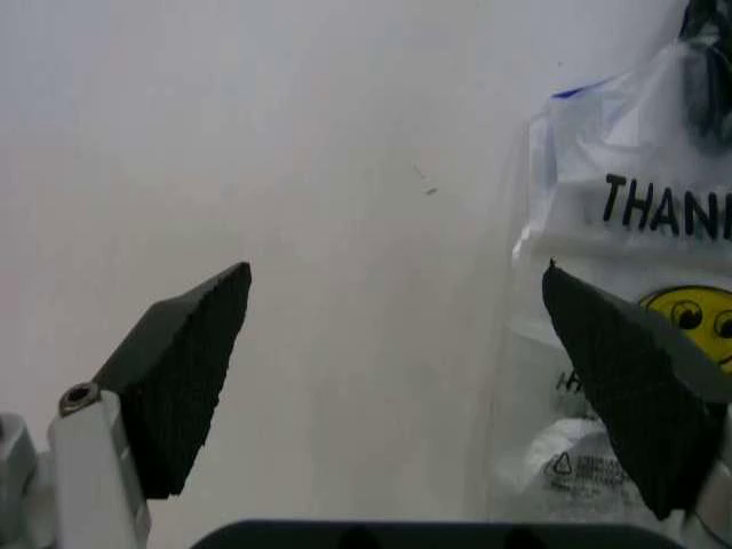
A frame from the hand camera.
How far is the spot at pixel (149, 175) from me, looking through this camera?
38.2 centimeters

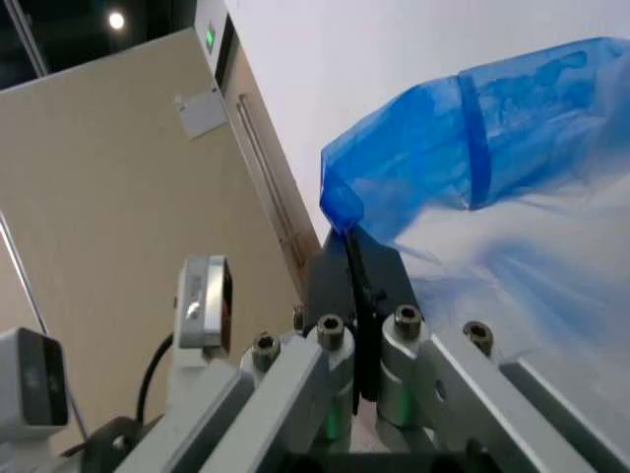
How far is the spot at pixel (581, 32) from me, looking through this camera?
31.5 centimeters

